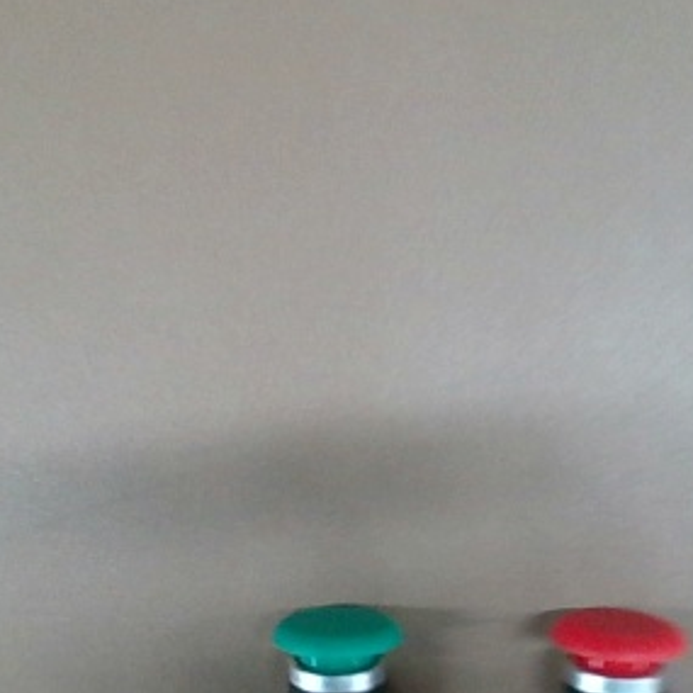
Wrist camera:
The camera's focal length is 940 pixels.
Moving from the green-capped button at pixel (x=341, y=638) to the red-capped pushbutton at pixel (x=611, y=640), does the horizontal pixel coordinate increase?
yes

Which piece, right or left, would the green-capped button at pixel (x=341, y=638) land in if the picture were sliced top to bottom at a point between the red-capped pushbutton at pixel (x=611, y=640) and the green-capped button at pixel (x=341, y=638)?
left

